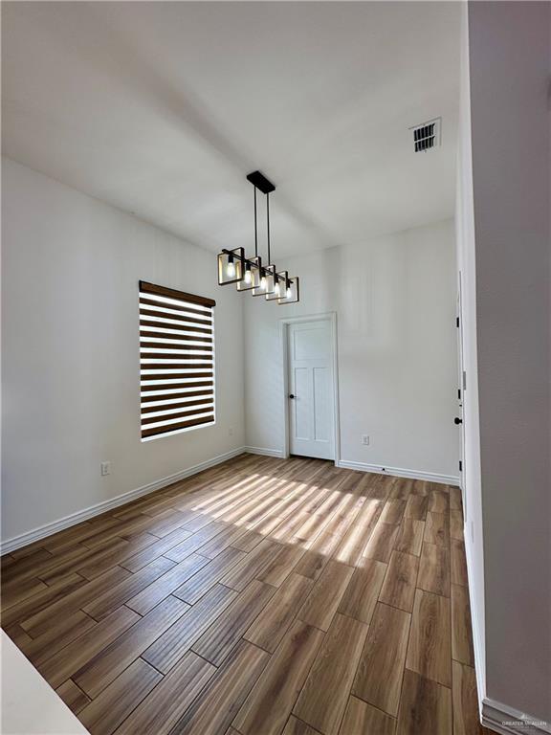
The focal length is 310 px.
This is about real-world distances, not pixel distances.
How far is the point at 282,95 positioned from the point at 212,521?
3130 mm

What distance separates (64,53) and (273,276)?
1818 millimetres

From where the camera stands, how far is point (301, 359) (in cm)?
452

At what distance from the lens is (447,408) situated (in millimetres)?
3391

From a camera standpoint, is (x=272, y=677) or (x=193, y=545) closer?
(x=272, y=677)

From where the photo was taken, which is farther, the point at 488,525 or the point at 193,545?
the point at 193,545

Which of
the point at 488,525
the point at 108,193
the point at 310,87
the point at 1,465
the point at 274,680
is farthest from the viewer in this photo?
the point at 108,193

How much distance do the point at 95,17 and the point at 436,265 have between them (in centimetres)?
337

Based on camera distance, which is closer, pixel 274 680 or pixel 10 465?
pixel 274 680

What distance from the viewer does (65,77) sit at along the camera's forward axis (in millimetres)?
1720

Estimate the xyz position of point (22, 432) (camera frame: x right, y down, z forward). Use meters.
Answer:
(-1.95, 0.50, 2.36)

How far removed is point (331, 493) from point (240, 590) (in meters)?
1.63

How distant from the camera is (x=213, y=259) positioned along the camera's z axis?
4266 mm

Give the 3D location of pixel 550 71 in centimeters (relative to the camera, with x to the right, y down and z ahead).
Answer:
(92, -99, 103)

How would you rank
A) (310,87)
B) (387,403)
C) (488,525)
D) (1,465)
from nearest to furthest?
(488,525), (310,87), (1,465), (387,403)

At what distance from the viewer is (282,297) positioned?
3078 mm

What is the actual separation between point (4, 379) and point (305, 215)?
3.05 metres

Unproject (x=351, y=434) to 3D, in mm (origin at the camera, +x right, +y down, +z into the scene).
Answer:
(989, 877, 3990)

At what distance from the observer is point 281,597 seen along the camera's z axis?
5.77 feet

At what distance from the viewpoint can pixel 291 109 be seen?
193cm

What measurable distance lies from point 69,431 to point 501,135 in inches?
130

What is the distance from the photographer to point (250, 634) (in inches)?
59.7

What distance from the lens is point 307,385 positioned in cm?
448
